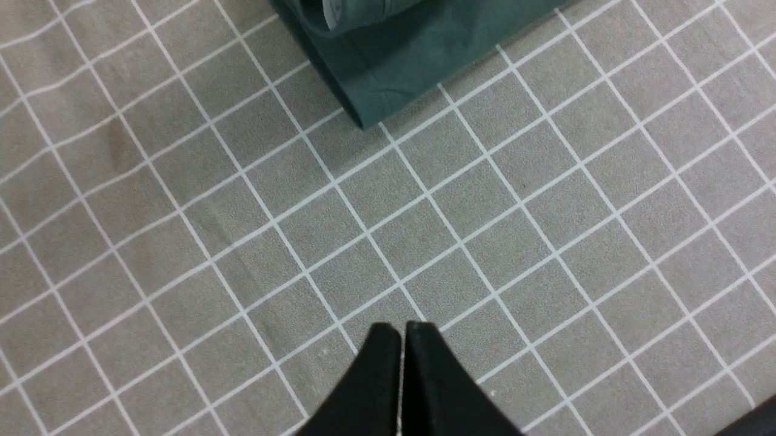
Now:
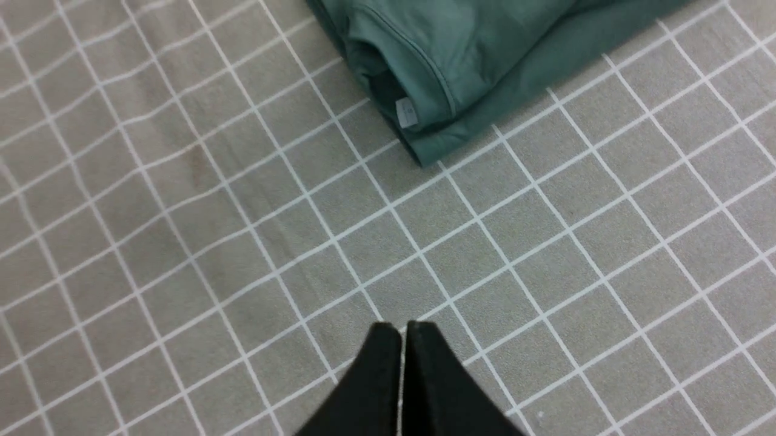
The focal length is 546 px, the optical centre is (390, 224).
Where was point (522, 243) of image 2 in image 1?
[473, 218]
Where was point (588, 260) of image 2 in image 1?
[540, 234]
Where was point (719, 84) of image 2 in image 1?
[676, 45]
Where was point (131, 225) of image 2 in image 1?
[43, 212]
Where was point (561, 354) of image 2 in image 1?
[513, 332]
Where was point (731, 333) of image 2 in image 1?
[679, 303]
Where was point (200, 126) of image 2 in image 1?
[118, 96]
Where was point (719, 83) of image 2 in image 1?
[676, 44]
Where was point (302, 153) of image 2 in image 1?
[235, 125]
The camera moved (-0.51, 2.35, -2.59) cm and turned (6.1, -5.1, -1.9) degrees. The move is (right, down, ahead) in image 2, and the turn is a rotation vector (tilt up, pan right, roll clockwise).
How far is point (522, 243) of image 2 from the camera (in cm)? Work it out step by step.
Same point in image 1: (473, 218)
Lens distortion: small
With the camera's turn undone = (473, 218) rotated by (-6.1, 5.1, 1.9) degrees = (523, 280)
Shift in y = 280 - 243 = 37 px
Pixels from centre = 280 - 224 = 56 px
Depth = (focal length · move down - pixels from centre · move ahead) / shift = (546 · 2.35 - 56 · (-2.59)) / 37 = (1283.1 - (-145.04)) / 37 = 1428.14 / 37 = 38.6 cm
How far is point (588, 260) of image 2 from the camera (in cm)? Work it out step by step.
Same point in image 1: (540, 234)
Lens distortion: small
With the camera's turn undone = (540, 234) rotated by (-6.1, 5.1, 1.9) degrees = (594, 300)
Shift in y = 300 - 260 = 40 px
Pixels from centre = 300 - 224 = 76 px
Depth = (focal length · move down - pixels from centre · move ahead) / shift = (546 · 2.35 - 76 · (-2.59)) / 40 = (1283.1 - (-196.84)) / 40 = 1479.94 / 40 = 37.0 cm
